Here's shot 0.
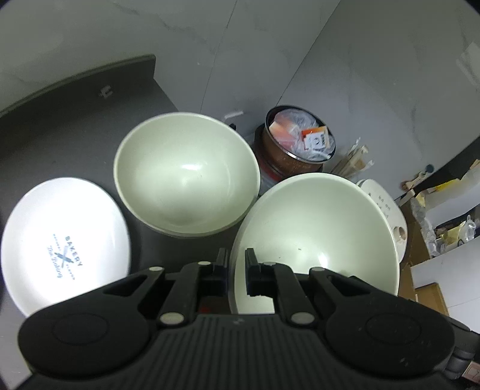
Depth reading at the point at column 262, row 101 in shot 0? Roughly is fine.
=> 0.76 m
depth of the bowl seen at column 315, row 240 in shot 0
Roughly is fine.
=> 0.21 m
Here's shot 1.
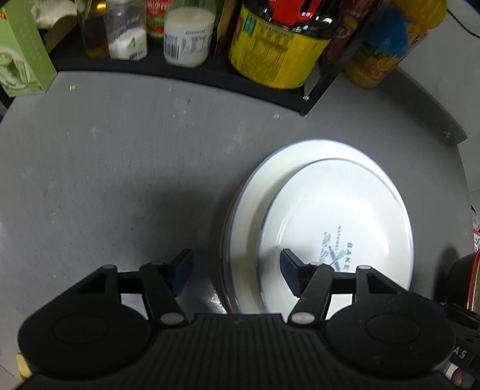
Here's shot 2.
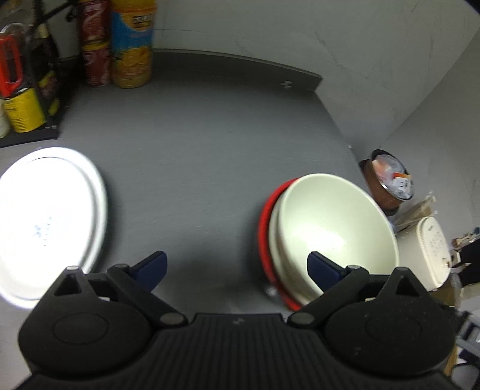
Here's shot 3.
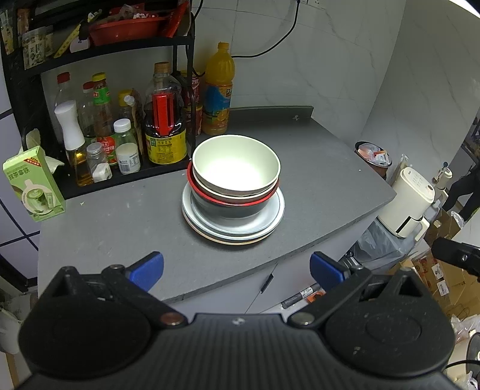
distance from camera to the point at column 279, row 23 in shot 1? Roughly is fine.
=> 0.15 m
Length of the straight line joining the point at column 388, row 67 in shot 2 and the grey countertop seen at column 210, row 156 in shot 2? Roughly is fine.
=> 0.63 m
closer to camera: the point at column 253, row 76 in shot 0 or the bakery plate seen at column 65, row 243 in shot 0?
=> the bakery plate seen at column 65, row 243 in shot 0
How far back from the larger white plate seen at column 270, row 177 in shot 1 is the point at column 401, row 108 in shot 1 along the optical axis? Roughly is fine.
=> 0.17 m
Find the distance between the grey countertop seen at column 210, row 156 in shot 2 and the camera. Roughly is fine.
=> 0.33 m
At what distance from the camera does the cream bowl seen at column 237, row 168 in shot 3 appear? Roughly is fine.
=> 0.43 m
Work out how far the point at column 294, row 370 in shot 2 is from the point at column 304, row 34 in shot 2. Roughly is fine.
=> 0.57 m
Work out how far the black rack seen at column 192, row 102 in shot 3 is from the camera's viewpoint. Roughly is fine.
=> 0.44 m
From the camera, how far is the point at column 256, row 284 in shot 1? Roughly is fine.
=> 0.14 m
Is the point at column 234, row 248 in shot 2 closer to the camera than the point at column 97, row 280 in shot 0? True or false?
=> false
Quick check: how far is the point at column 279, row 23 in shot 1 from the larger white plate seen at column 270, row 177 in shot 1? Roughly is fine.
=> 0.14 m
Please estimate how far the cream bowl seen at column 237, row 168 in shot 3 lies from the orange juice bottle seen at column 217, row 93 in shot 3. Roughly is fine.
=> 0.27 m
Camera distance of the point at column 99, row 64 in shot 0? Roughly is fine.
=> 0.28 m
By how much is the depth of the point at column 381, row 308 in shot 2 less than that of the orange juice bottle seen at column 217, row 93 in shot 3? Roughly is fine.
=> 0.51 m
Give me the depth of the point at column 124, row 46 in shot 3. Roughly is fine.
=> 0.29 m
